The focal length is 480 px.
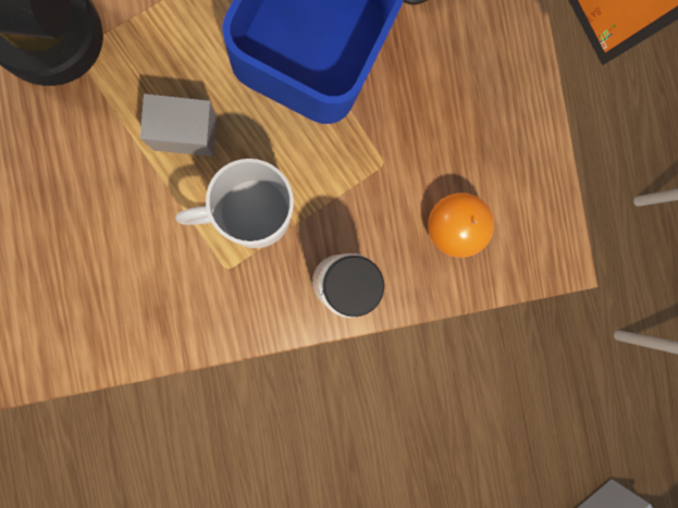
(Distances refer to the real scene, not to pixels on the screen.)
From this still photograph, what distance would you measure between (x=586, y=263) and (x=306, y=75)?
0.42 meters

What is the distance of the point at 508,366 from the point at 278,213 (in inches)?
37.88

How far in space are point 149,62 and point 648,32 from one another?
1.618 feet

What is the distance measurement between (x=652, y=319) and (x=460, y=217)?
1.13m

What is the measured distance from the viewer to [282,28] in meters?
0.55

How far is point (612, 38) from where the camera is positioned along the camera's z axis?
16.91 inches

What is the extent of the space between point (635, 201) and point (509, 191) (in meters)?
0.96

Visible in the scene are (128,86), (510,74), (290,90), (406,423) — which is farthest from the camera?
(406,423)

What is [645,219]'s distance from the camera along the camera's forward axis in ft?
4.38

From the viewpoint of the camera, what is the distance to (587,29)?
450 mm

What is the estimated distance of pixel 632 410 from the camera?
131.8 centimetres

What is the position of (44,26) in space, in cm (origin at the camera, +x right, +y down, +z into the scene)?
(-26.0, -20.0, 42.1)

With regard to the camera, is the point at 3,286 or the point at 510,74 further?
the point at 510,74

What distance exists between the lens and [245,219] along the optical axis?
543 millimetres

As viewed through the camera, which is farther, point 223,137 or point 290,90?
point 223,137

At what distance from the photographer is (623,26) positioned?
1.357 feet

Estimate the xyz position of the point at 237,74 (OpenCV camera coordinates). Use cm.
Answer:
(-11.3, -20.0, 53.0)

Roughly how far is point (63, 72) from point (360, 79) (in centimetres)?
31.1

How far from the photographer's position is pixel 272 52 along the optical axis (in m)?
0.55

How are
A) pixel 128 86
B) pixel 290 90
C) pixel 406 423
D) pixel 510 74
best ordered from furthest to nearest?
pixel 406 423, pixel 510 74, pixel 128 86, pixel 290 90

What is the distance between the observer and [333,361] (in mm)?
1218

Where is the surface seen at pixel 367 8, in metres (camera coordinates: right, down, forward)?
(0.034, -0.293, 0.567)

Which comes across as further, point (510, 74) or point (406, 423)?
point (406, 423)
